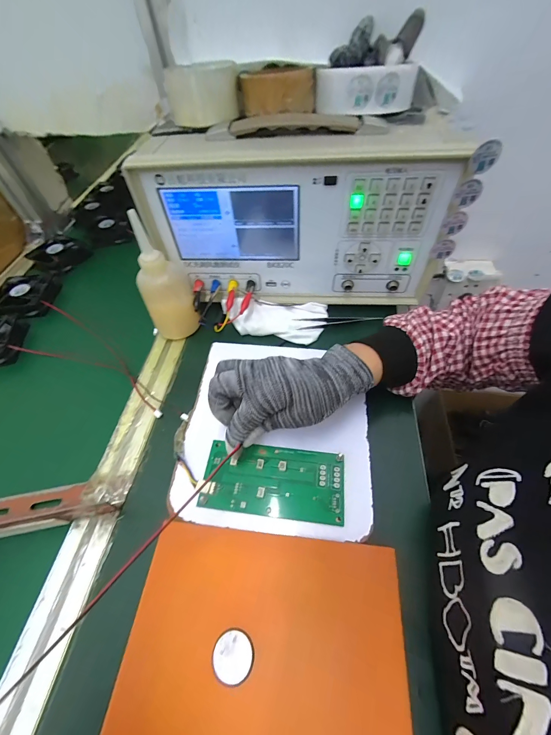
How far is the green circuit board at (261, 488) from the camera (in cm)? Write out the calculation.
Opposite edges: (204, 474), (344, 492)
True span parallel to the image plane ≈ 13.6 cm
Span in pixels = √((344 − 204)² + (492 − 474)²) = 141 px
Focal length ≈ 300 px
Depth = focal length × true span / span in pixels = 300 × 13.6 / 141 = 28.9 cm
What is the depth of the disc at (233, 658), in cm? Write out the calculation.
Opposite edges: (232, 628), (232, 687)
True span parallel to the image plane ≈ 4.2 cm
Span in pixels = 687 − 628 = 59 px
Depth = focal length × true span / span in pixels = 300 × 4.2 / 59 = 21.4 cm
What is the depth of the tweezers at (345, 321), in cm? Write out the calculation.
Opposite edges: (302, 326), (382, 321)
True span parallel to the image plane ≈ 11.2 cm
Span in pixels = √((382 − 302)² + (326 − 321)²) = 80 px
Depth = focal length × true span / span in pixels = 300 × 11.2 / 80 = 42.0 cm
